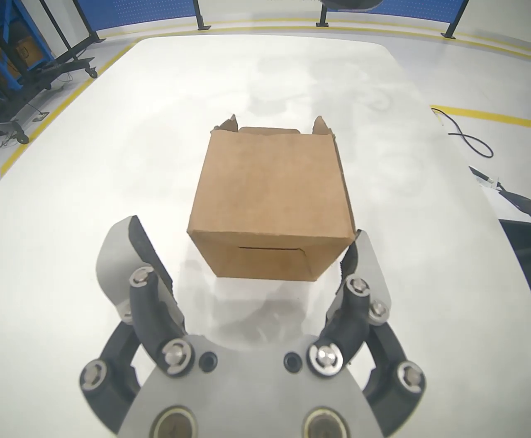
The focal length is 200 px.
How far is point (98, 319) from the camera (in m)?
0.150
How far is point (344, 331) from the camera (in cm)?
6.4
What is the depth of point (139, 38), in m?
2.353
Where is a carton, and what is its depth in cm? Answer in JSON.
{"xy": [270, 194], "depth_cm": 11.2}
